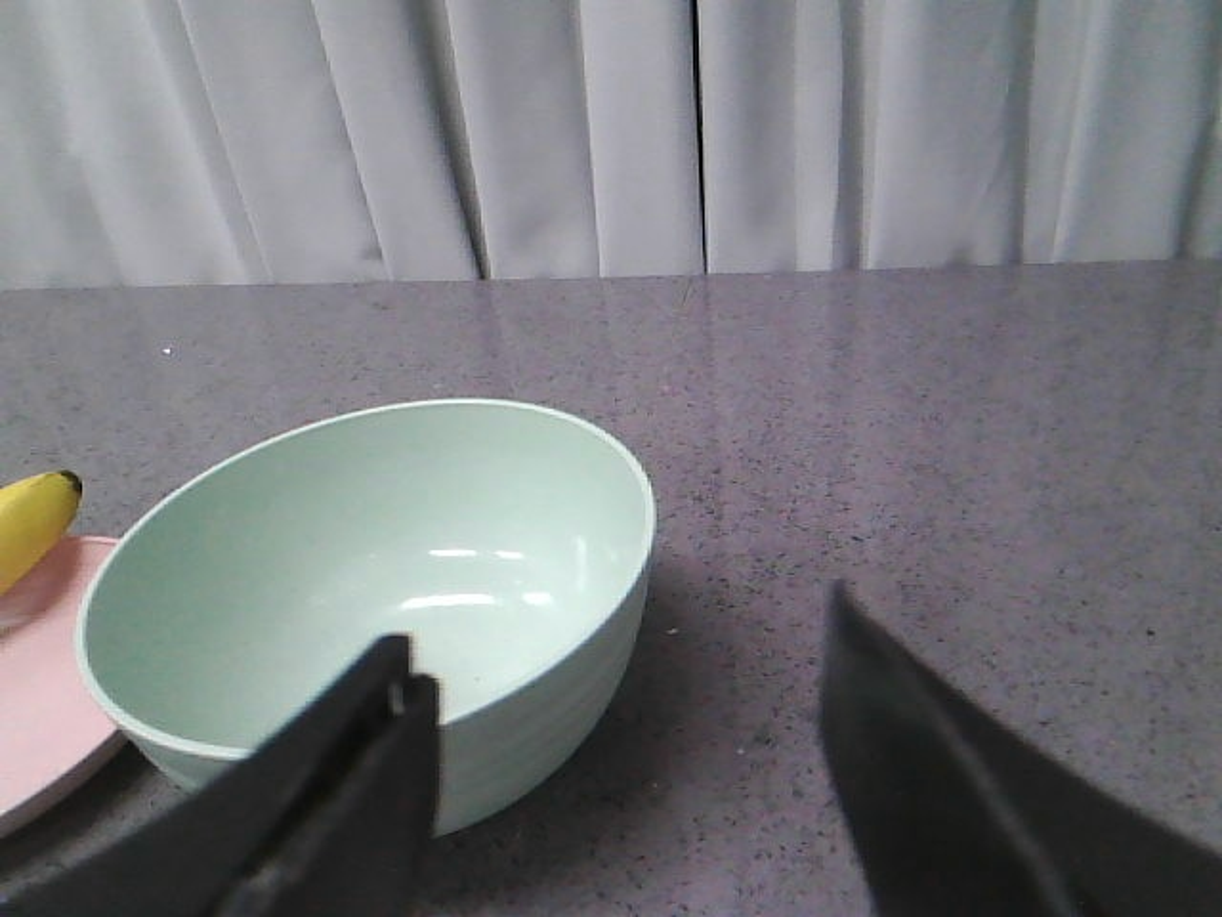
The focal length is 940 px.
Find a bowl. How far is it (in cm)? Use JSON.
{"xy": [478, 526], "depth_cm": 43.1}
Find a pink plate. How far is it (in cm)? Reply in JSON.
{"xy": [58, 736], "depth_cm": 39.2}
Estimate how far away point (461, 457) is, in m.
0.42
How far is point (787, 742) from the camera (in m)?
0.36
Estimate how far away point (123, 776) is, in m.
0.38
